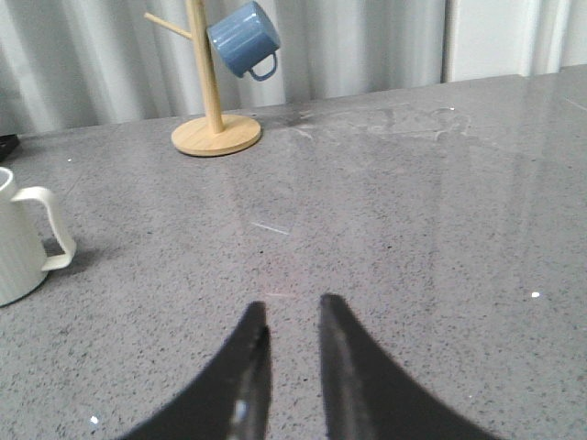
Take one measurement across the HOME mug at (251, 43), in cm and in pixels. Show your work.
Physical span ≈ 7.9 cm
Edges: (223, 62), (274, 29)
Span in pixels = √((274 - 223)² + (62 - 29)²) = 61 px
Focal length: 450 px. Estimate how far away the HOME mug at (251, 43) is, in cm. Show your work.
Distance from the camera = focal length · physical span / span in pixels = 450 · 7.9 / 61 = 58.3 cm
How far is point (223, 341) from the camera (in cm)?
31.1
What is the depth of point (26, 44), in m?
0.693
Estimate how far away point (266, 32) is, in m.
0.546
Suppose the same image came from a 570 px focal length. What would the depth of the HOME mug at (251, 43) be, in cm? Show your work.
Distance from the camera = focal length · physical span / span in pixels = 570 · 7.9 / 61 = 73.8 cm
